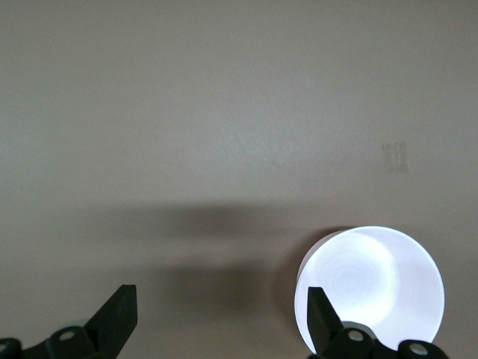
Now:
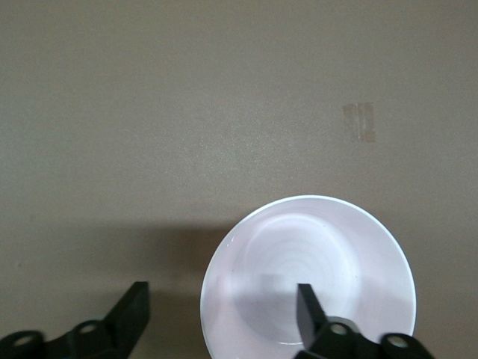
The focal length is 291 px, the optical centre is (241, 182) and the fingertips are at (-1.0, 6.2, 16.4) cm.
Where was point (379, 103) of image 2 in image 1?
[411, 142]
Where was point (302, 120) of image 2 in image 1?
[348, 156]
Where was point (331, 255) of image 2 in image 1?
[377, 262]
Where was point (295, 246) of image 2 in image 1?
[351, 256]
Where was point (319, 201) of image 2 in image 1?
[375, 229]
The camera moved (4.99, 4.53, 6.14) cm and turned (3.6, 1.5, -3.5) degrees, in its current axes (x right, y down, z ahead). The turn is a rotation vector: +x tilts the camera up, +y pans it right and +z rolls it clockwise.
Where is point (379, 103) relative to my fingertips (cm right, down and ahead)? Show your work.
In image 1: (411, 142)
Lens distortion: small
With the camera's turn undone = (411, 142) rotated by (-3.6, -1.5, 3.5) degrees = (402, 171)
Shift in y = 171 - 103 = 68 px
Pixels from centre = 171 - 182 = -11 px
Depth = (focal length * move down - pixels from centre * move ahead) / shift = (291 * 4.53 - (-11) * 6.14) / 68 = (1318.23 - (-67.54)) / 68 = 1385.77 / 68 = 20.4 cm
Right of the camera = (x - centre x) * depth / focal length = (379 - 241) * 20.4 / 291 = 9.7 cm
Down from the camera = (y - centre y) * depth / focal length = (103 - 182) * 20.4 / 291 = -5.5 cm
From the fingertips = (right, down, depth) - fingertips = (9.7, -5.5, 20.4) - (-1.0, 6.2, 16.4) = (10.7, -11.7, 4.0) cm
Would closing now pinch that exact spot? no
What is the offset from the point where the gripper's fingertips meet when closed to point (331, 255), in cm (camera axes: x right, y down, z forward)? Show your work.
In image 1: (377, 262)
Lens distortion: small
With the camera's turn undone = (377, 262) rotated by (-3.6, -1.5, 3.5) degrees = (365, 289)
Shift in x = 365 - 331 = 34 px
Pixels from centre = 365 - 241 = 124 px
Depth = (focal length * move right - pixels from centre * move ahead) / shift = (291 * 4.99 - 124 * 6.14) / 34 = (1452.09 - 761.36) / 34 = 690.73 / 34 = 20.3 cm
Right of the camera = (x - centre x) * depth / focal length = (331 - 241) * 20.3 / 291 = 6.3 cm
Down from the camera = (y - centre y) * depth / focal length = (255 - 182) * 20.3 / 291 = 5.1 cm
From the fingertips = (right, down, depth) - fingertips = (6.3, 5.1, 20.3) - (-1.0, 6.2, 16.4) = (7.3, -1.1, 3.9) cm
Would closing now pinch that exact spot? no
